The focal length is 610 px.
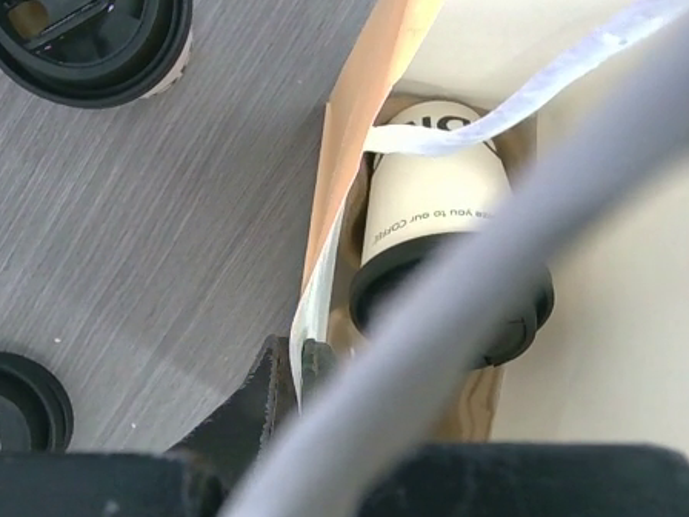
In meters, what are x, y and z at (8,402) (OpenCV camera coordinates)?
(-0.196, 0.084, 0.337)

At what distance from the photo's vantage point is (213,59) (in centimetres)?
35.1

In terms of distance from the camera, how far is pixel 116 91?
0.245 m

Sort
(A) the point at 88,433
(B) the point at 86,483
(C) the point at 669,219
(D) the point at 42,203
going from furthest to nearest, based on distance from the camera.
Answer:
(A) the point at 88,433, (D) the point at 42,203, (C) the point at 669,219, (B) the point at 86,483

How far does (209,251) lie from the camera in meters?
0.369

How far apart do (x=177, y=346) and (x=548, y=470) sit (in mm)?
365

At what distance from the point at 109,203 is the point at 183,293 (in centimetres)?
7.0

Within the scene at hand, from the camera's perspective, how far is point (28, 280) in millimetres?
360

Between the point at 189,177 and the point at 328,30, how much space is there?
4.69 inches

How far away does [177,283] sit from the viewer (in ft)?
1.215

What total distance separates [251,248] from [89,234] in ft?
0.323

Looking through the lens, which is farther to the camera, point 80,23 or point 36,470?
point 80,23

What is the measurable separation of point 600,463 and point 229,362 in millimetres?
363

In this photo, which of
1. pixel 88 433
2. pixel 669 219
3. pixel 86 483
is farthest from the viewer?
pixel 88 433

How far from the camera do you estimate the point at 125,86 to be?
0.807 ft

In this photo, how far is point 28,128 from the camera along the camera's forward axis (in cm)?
34.5

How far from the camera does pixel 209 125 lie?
357mm

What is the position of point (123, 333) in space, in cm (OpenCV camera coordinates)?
(-13.9, 4.7, 37.2)

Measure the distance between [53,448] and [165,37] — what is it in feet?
0.835

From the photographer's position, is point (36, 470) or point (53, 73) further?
point (53, 73)

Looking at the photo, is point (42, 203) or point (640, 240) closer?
point (640, 240)

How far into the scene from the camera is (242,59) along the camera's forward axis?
1.159 feet

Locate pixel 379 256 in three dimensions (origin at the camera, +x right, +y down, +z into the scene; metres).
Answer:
(0.014, -0.001, 0.255)
